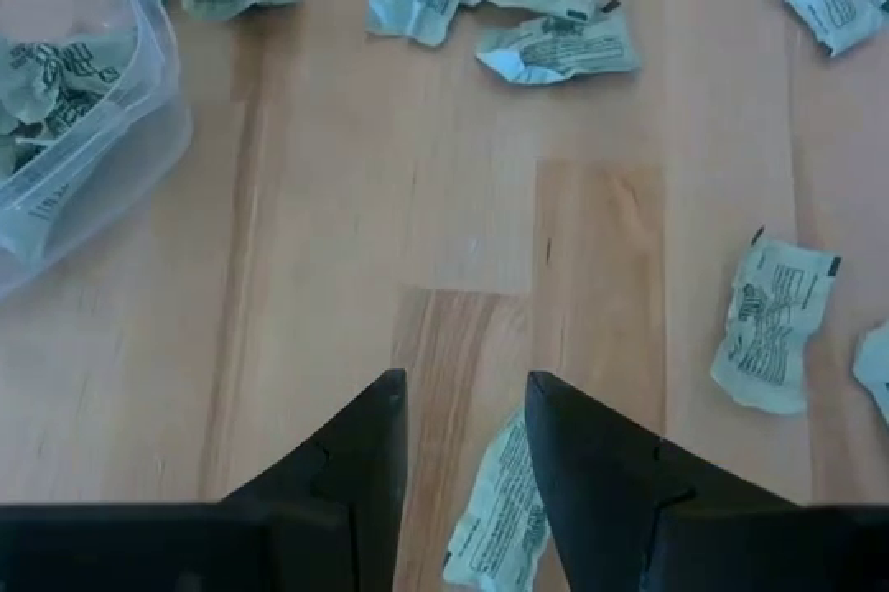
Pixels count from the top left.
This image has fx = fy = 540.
Measured directly from the gripper's fingertips, is the pale green packet @ [544, 51] more than 8 cm away?
1) No 2) Yes
2
which way does the pale green packet @ [544, 51] move in the image to get to the green-white packet @ [786, 272], up or down?
1) down 2) up
1
Which way, left or right, should the green-white packet @ [786, 272] be dragged across the image to reach the pale green packet @ [544, 51]?
1) right 2) left
2
